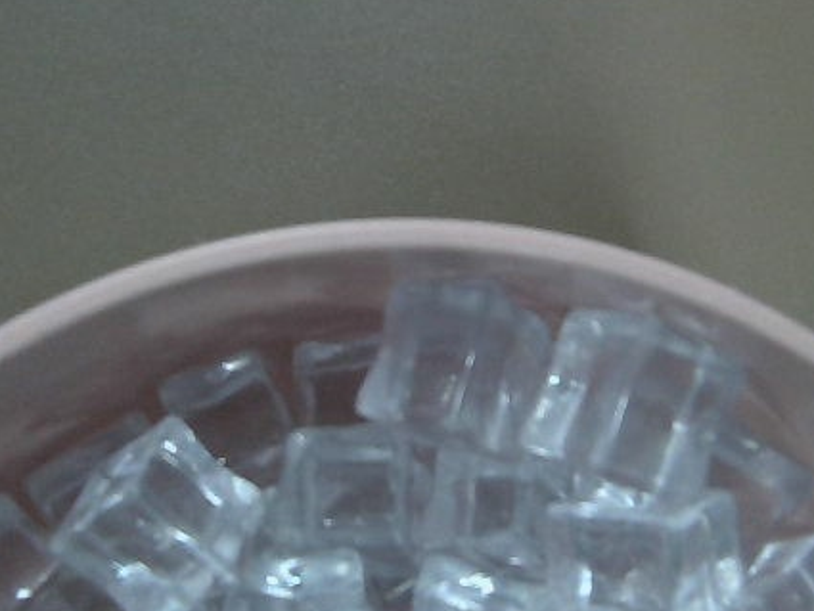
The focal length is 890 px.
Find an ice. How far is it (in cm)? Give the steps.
Location: (159, 523)
Endpoints: (100, 469), (227, 583)
Apparent size = √((227 - 100)² + (583 - 469)²) = 171 px
True size ≈ 3.0 cm
Depth = focal length · true size / apparent size = 890 · 3.0 / 171 = 15.6 cm
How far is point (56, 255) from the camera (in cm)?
20.7
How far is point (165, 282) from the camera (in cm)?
11.2
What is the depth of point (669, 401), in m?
0.15
